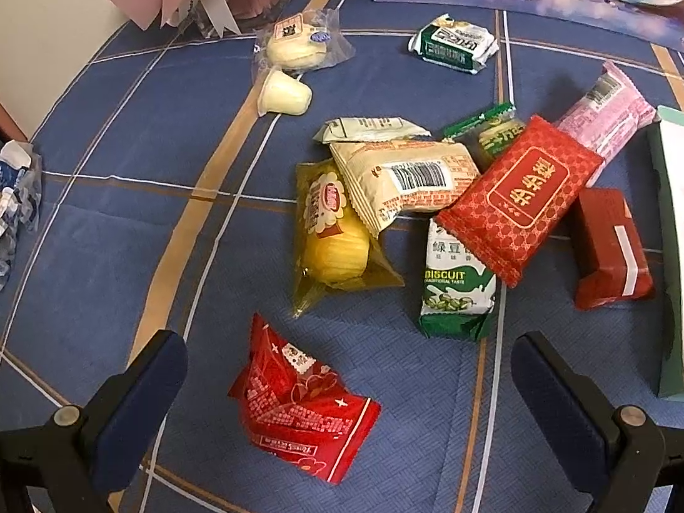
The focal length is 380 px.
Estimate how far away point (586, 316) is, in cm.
20.0
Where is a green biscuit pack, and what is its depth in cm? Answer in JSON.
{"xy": [454, 288], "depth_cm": 20.2}
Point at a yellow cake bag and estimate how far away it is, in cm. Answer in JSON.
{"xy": [336, 238], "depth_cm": 21.2}
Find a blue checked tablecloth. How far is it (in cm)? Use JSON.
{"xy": [110, 144], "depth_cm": 37.1}
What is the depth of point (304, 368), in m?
0.19
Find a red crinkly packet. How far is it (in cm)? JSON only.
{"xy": [301, 401], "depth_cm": 16.4}
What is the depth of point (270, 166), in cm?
30.4
